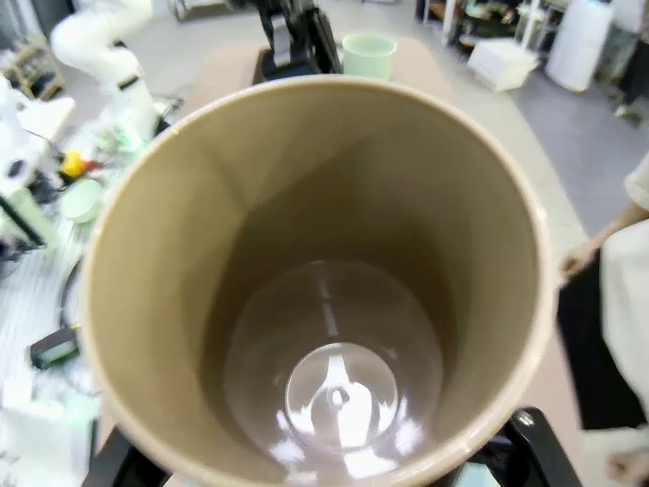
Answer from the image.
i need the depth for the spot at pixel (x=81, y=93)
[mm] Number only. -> 2447
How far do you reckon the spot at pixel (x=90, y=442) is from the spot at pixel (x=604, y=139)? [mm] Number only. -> 3065
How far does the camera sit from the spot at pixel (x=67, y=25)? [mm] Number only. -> 513
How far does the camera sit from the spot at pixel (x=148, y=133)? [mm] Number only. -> 833
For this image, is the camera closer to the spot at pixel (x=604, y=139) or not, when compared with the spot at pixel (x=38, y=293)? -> No
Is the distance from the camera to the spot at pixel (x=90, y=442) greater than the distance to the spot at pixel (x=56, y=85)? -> No
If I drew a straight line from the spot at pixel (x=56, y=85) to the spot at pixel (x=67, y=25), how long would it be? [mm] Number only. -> 2963
